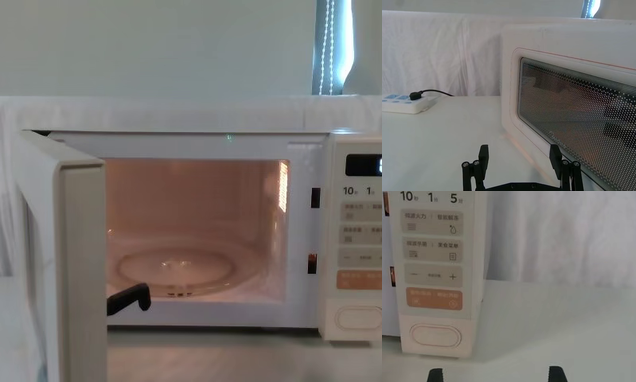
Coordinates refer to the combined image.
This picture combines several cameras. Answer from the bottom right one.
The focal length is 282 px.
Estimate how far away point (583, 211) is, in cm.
56.8
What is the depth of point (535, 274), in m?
0.631
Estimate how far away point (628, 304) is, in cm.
48.3
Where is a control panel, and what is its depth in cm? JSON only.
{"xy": [436, 336], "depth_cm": 30.8}
